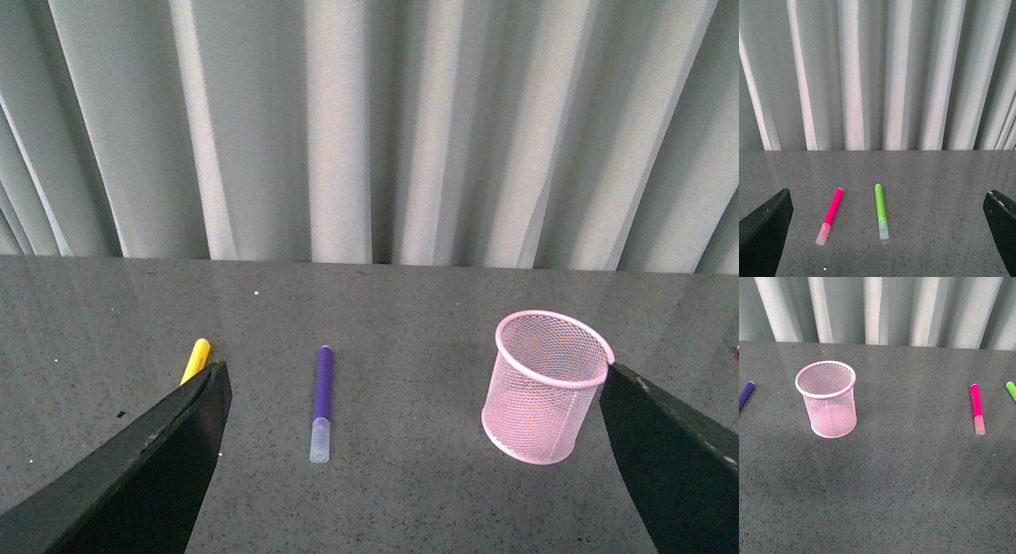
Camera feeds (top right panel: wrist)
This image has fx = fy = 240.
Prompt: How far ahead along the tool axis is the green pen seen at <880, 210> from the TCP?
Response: 24.9cm.

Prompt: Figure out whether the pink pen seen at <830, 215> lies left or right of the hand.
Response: Left.

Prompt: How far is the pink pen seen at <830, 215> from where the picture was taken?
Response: 43.4cm.

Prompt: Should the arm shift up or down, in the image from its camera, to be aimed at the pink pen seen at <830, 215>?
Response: Down.

